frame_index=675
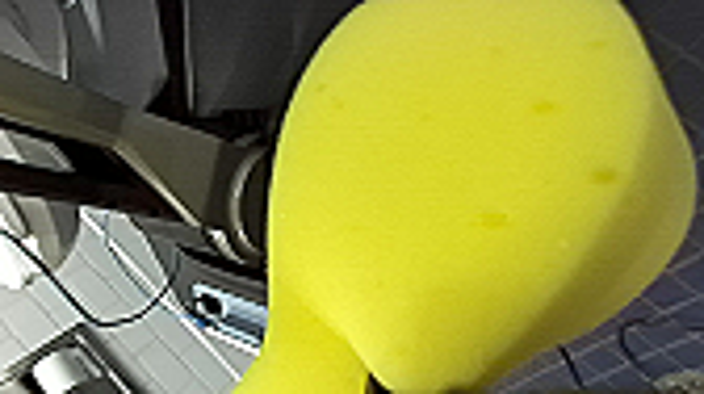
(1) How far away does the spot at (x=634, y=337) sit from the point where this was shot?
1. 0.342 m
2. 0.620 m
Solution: 2
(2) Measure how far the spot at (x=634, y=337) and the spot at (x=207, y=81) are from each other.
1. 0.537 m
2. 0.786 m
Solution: 2
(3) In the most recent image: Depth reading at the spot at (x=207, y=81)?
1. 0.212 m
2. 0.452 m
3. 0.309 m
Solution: 2
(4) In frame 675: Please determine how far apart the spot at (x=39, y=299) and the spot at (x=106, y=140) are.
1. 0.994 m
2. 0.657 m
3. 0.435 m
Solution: 1
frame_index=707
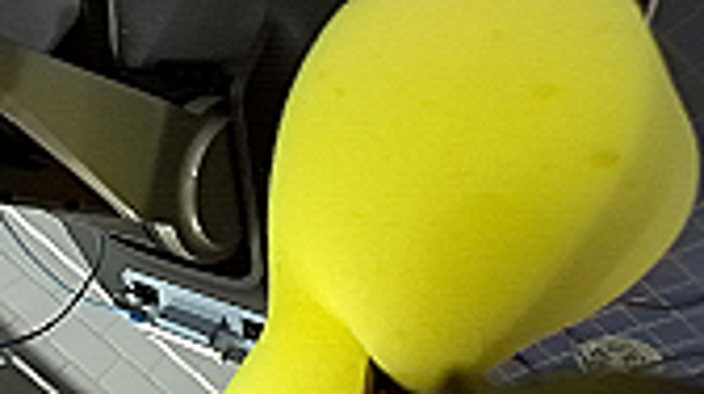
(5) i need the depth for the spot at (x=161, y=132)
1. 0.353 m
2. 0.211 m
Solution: 2
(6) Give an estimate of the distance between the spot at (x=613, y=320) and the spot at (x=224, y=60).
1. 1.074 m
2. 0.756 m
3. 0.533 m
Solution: 2
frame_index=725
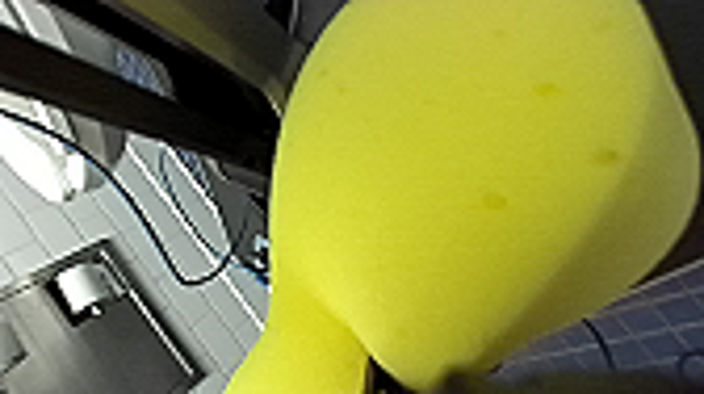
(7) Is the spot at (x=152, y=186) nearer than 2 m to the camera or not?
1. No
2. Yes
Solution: 2
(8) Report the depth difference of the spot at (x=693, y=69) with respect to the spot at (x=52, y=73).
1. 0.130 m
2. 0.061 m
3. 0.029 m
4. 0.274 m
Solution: 2
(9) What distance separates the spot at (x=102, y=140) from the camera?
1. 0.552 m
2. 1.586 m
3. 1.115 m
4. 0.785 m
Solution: 1
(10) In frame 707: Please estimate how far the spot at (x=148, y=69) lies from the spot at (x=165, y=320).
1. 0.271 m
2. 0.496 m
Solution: 1
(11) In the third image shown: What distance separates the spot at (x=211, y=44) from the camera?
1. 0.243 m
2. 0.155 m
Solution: 2
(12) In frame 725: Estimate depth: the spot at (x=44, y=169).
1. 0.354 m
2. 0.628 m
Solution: 2
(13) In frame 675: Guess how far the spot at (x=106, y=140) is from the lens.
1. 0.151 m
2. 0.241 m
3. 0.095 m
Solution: 2
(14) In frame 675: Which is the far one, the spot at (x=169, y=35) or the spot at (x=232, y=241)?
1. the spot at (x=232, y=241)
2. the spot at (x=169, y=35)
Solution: 2
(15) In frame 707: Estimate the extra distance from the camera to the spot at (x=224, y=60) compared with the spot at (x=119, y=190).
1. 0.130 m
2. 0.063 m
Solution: 1
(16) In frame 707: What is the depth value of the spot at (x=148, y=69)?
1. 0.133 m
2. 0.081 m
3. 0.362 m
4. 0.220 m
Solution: 3
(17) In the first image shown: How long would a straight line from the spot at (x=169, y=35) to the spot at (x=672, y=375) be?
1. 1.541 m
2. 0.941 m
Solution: 2
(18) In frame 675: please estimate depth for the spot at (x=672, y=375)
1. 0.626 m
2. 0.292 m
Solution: 1
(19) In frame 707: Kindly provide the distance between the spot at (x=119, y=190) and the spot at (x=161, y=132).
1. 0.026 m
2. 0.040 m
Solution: 2
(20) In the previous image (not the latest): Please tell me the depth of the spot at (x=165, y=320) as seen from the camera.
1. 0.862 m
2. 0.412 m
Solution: 2
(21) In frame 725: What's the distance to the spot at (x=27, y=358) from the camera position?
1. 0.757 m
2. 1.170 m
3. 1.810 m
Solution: 1
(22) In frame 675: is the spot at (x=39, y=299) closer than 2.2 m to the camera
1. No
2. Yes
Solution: 2
